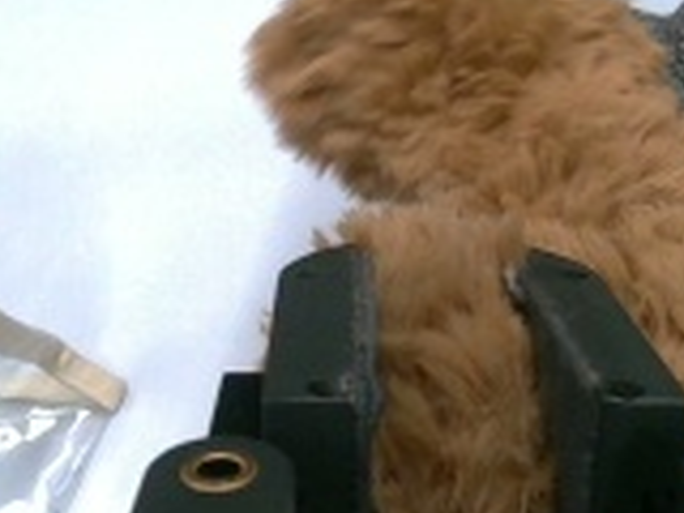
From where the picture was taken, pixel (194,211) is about 346 mm away.
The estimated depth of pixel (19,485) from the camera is 287 mm.
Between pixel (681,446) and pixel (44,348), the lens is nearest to pixel (681,446).
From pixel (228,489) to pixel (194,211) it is 285 mm.
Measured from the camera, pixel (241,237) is 333 mm away.
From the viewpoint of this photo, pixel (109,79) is 411 mm away.
